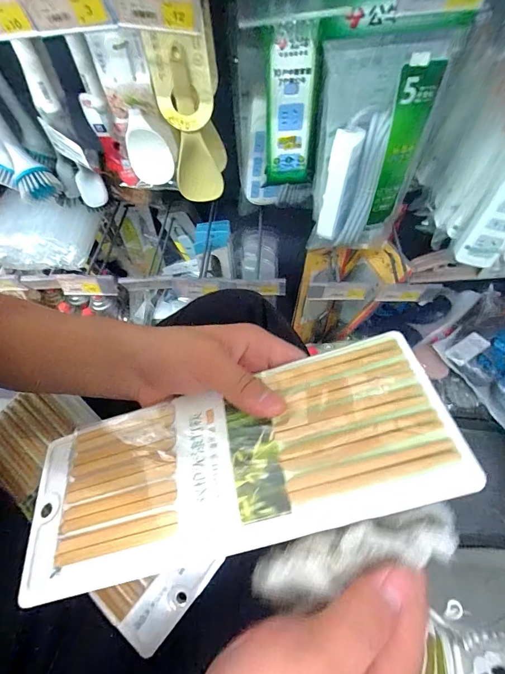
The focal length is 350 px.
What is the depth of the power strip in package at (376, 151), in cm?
51.9
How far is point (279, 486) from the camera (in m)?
0.214
